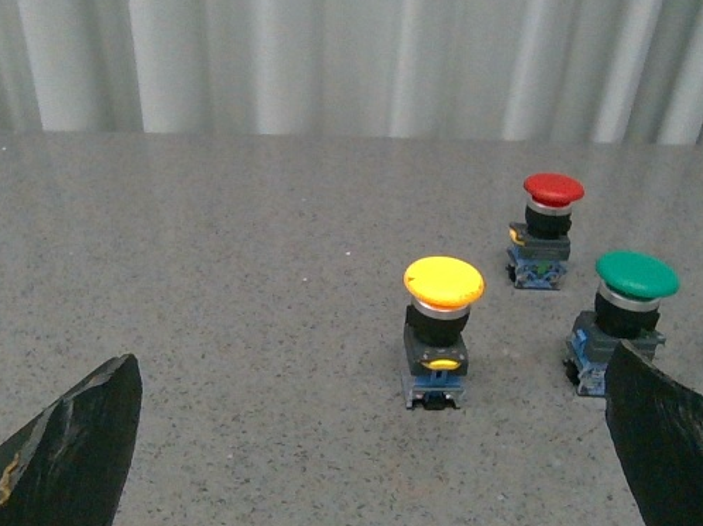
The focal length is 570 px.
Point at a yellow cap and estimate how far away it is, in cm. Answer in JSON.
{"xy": [442, 282], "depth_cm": 27.5}
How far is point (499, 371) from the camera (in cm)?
32.5
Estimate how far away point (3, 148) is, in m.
0.659
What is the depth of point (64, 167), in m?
0.604
